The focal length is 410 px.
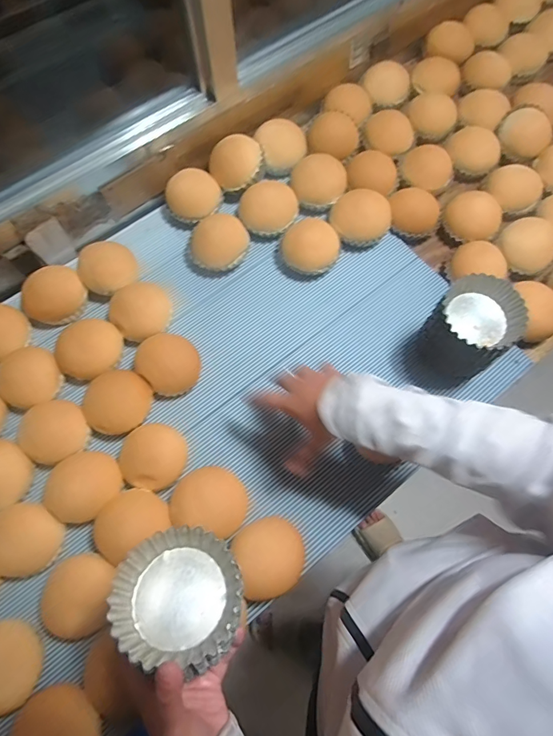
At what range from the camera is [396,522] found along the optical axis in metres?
1.229

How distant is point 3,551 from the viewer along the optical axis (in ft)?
1.649

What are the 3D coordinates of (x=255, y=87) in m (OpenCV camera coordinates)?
(-0.035, -0.475, 0.693)

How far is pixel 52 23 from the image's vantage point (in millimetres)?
771

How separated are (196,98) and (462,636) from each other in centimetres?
75.6

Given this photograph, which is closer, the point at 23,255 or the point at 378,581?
the point at 378,581

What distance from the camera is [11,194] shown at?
577 mm

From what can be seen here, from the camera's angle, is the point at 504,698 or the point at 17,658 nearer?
the point at 504,698

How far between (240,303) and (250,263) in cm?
7.1

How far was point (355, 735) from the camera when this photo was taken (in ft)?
0.669

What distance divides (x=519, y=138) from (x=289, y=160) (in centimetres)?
42.8

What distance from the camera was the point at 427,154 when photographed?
0.713m

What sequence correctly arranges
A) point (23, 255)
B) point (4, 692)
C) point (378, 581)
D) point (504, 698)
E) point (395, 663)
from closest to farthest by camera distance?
point (504, 698) → point (395, 663) → point (378, 581) → point (4, 692) → point (23, 255)

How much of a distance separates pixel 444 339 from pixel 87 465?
1.614 ft

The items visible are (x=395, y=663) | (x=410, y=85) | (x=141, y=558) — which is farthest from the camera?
(x=410, y=85)

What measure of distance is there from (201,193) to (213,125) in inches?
4.42

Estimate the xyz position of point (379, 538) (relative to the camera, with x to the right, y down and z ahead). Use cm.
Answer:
(28.9, 47.9, 114.8)

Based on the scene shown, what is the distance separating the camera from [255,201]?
68.1 cm

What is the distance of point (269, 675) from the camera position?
1113mm

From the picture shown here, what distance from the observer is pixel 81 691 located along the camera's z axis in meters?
0.462

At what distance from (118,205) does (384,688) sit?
28.18 inches

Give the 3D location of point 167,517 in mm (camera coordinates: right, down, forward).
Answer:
(-138, 188, 516)

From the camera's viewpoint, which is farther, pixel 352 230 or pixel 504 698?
pixel 352 230
